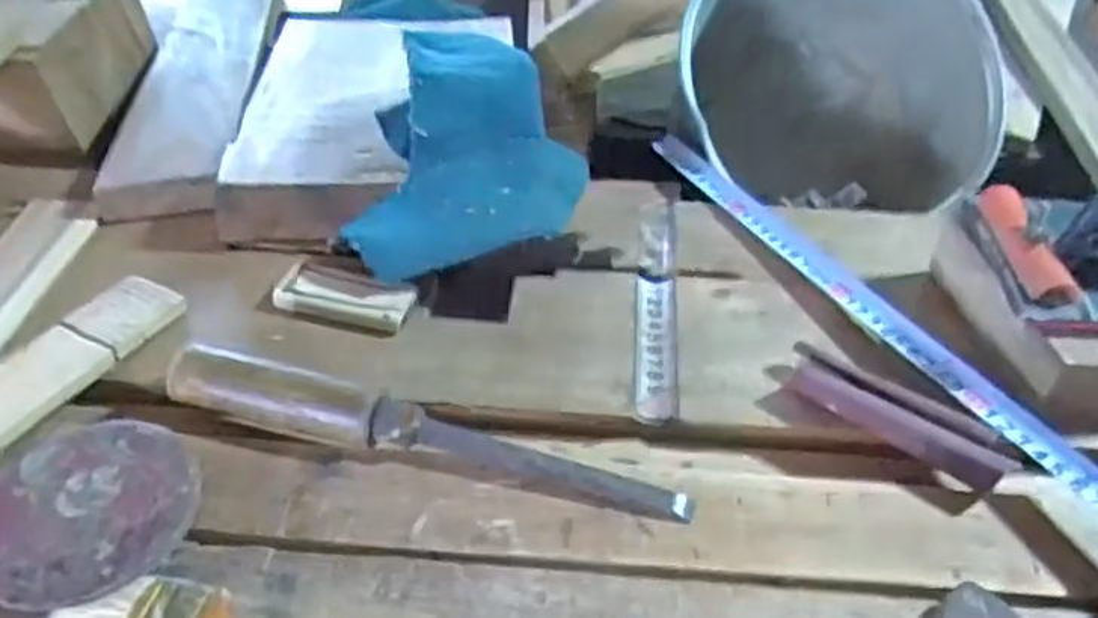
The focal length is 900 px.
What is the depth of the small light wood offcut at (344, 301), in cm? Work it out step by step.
Edges: (279, 281), (410, 311)
Actual size ≈ 7.5 cm
Size in the image = √((410 − 279)² + (311 − 281)²) = 134 px
Distance = focal length × actual size / size in the image = 900 × 7.5 / 134 = 50.4 cm
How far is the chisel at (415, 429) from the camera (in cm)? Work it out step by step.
Edges: (168, 369), (694, 512)
Actual size ≈ 25.6 cm
Size in the image = √((694 − 168)² + (512 − 369)²) = 545 px
Distance = focal length × actual size / size in the image = 900 × 25.6 / 545 = 42.3 cm
